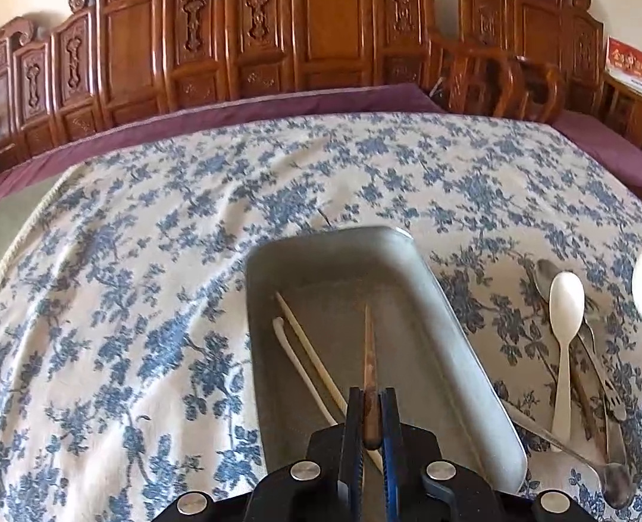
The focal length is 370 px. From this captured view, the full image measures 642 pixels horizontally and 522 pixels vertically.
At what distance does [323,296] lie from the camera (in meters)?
0.292

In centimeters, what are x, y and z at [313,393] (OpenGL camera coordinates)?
(-0.6, -8.5, -22.6)

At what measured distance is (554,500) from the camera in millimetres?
54

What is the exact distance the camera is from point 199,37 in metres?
1.037

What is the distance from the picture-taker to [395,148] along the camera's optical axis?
1.677 feet

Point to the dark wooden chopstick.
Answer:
[369,356]

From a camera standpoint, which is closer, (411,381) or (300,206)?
(411,381)

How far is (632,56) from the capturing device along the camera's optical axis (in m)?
1.023

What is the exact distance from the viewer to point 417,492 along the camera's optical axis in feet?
0.225

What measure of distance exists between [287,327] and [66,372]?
7.99 inches

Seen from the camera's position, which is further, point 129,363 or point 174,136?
point 174,136

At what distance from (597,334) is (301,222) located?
30.2 cm

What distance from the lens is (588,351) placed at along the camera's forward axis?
0.757ft

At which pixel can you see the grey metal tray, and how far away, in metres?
[436, 300], 0.228 metres

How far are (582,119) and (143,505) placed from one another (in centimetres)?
155.9

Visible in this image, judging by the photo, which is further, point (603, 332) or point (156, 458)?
point (603, 332)

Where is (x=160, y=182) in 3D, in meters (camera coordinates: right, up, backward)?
(-0.227, 0.115, -0.475)

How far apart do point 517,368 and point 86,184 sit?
63.7 centimetres

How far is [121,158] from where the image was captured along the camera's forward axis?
0.570 meters
